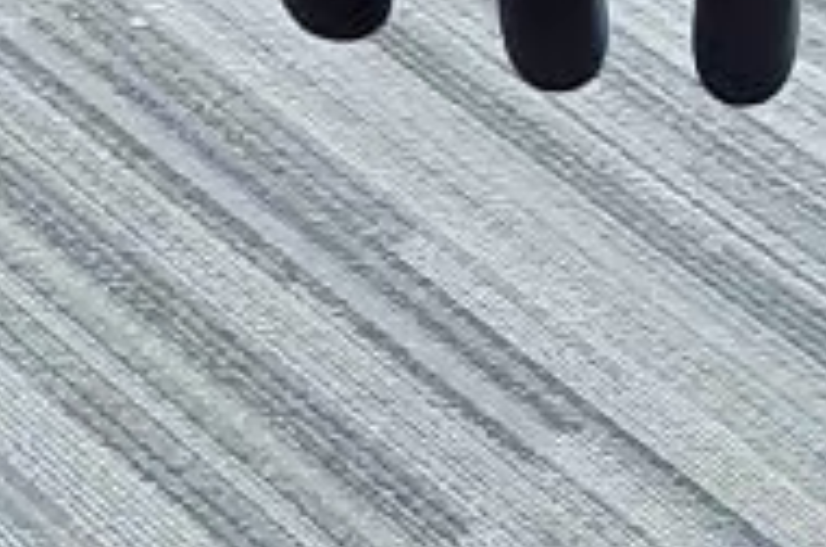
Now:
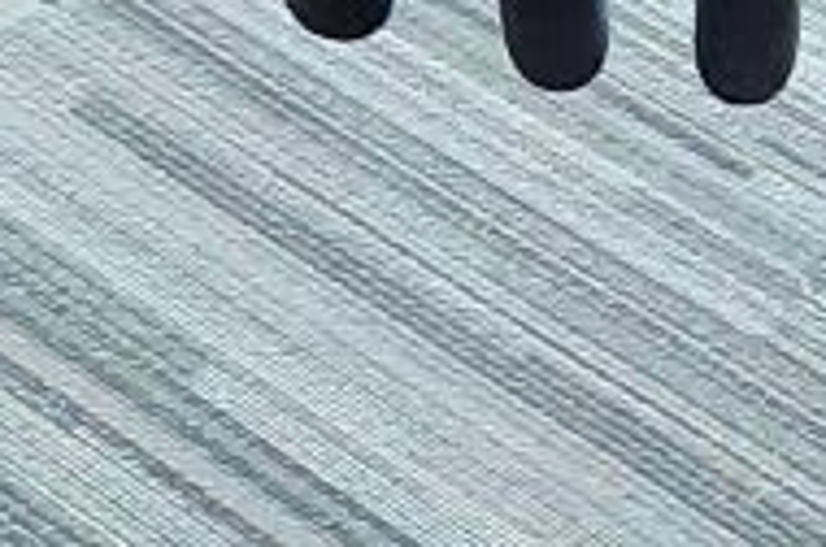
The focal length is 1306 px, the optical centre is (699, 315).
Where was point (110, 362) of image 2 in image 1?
[323, 224]
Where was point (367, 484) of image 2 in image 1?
[565, 360]
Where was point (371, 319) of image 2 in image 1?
[573, 201]
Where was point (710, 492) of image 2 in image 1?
out of view
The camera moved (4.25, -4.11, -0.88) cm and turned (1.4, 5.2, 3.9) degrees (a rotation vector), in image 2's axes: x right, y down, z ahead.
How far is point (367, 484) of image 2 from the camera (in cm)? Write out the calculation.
Match in image 1: (565, 360)
Lens distortion: small
With the camera's turn undone = (565, 360) rotated by (-1.4, -5.2, -3.9) degrees = (448, 406)
Parallax in x = 448 - 367 = 81 px
Pixels from centre = 448 - 699 = -251 px
Depth = (focal length · move right - pixels from centre · move ahead) / parallax = (1306 · 4.25 - (-251) · (-0.88)) / 81 = (5550.5 - 220.88) / 81 = 5329.62 / 81 = 65.8 cm
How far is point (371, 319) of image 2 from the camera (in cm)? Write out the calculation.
Match in image 1: (573, 201)
Lens distortion: small
With the camera's turn undone = (573, 201) rotated by (-1.4, -5.2, -3.9) degrees = (446, 245)
Parallax in x = 446 - 371 = 75 px
Pixels from centre = 446 - 699 = -253 px
Depth = (focal length · move right - pixels from centre · move ahead) / parallax = (1306 · 4.25 - (-253) · (-0.88)) / 75 = (5550.5 - 222.64) / 75 = 5327.86 / 75 = 71.0 cm
